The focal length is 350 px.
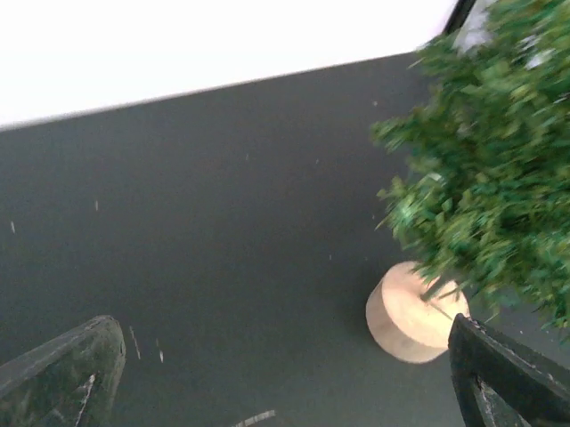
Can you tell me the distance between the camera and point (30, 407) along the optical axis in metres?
0.062

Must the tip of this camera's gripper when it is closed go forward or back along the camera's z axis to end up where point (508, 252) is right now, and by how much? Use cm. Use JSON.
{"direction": "forward", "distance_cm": 7.7}

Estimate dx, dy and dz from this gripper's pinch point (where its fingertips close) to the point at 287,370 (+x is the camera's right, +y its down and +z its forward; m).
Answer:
(0.000, 0.117, 0.242)

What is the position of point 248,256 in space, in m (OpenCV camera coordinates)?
(-0.044, 0.048, 0.411)

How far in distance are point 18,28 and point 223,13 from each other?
0.879 feet

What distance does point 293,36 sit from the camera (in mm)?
636

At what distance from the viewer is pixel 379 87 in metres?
0.718

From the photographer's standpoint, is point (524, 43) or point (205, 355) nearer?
point (524, 43)

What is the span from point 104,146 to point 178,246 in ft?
0.665

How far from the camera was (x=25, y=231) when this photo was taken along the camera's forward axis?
38.4 cm

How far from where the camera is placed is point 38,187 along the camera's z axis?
0.424 m

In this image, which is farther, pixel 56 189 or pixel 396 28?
pixel 396 28

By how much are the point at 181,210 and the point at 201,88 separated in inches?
10.74

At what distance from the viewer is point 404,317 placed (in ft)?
1.107

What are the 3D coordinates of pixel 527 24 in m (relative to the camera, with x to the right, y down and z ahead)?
(0.103, -0.082, 0.148)

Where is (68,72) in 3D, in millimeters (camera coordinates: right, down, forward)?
(-296, -195, 470)

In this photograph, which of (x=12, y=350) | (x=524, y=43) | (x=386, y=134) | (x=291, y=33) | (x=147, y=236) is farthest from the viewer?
(x=291, y=33)

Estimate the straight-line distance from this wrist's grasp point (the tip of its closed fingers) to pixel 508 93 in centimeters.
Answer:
14.1

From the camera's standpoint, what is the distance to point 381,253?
448 millimetres

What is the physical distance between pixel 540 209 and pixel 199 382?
11.94 inches

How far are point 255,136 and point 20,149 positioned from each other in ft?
1.046

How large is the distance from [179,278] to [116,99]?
0.326 metres

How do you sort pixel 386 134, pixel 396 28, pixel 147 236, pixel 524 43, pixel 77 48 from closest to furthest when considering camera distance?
pixel 524 43, pixel 386 134, pixel 147 236, pixel 77 48, pixel 396 28

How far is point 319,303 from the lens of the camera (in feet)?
1.272

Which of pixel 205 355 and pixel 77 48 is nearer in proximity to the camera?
pixel 205 355

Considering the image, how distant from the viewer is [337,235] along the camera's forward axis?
0.454 m

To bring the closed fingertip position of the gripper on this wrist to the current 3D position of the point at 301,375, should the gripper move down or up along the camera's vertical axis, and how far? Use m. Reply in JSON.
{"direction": "down", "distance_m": 0.122}
